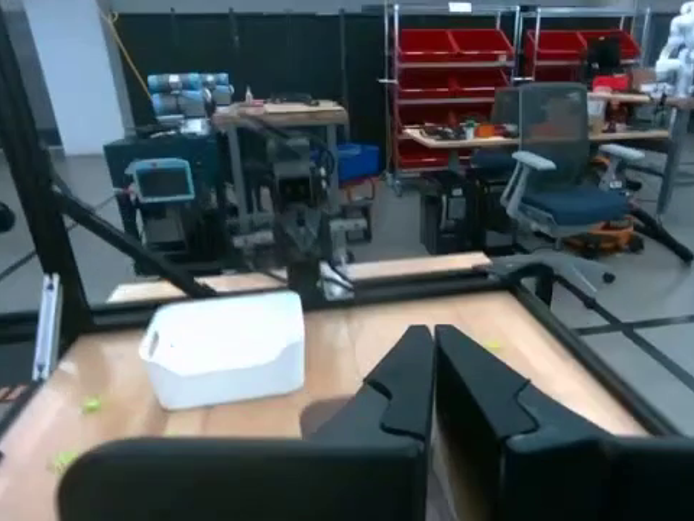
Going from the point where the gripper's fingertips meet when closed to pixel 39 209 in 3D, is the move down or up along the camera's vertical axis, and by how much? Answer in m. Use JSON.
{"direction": "up", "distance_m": 0.091}

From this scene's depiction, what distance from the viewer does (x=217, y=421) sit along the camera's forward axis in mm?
574

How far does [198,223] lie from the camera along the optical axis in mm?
2687

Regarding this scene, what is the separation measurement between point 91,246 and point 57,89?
1982 millimetres

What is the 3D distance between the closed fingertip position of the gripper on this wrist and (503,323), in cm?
68.2

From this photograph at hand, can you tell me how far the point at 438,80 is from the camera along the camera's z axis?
141.76 inches

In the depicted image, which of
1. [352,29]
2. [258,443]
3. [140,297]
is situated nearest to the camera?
[258,443]

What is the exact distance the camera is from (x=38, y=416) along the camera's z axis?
0.60 m

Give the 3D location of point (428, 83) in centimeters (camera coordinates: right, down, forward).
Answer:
(63.8, -137.4, 360.0)

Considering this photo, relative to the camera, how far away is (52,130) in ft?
15.03

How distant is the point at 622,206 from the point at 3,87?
2.66 m

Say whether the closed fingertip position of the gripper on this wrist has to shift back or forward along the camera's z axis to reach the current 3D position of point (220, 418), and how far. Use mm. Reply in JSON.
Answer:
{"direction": "forward", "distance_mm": 469}

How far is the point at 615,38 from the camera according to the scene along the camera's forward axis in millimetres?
3816

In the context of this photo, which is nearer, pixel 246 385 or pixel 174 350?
pixel 246 385

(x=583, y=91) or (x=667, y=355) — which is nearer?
(x=667, y=355)

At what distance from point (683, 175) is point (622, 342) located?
2.04 m

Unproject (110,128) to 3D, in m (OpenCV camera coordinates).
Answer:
(-2.228, -1.254, 4.595)

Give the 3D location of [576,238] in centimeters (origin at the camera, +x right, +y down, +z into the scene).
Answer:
(155.3, -15.2, 306.5)

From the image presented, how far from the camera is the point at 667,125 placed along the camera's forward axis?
10.357 ft

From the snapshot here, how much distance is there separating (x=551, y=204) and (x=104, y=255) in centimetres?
281.9

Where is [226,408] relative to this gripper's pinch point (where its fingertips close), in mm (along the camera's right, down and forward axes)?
(-167, 165, 485)

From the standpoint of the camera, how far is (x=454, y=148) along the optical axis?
2752 millimetres

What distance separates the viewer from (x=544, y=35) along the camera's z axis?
12.693 feet

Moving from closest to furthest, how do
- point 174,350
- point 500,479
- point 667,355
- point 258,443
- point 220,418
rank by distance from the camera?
point 258,443, point 500,479, point 220,418, point 174,350, point 667,355

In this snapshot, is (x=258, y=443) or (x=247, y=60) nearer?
(x=258, y=443)

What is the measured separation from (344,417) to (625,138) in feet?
11.27

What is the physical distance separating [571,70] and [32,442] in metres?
4.49
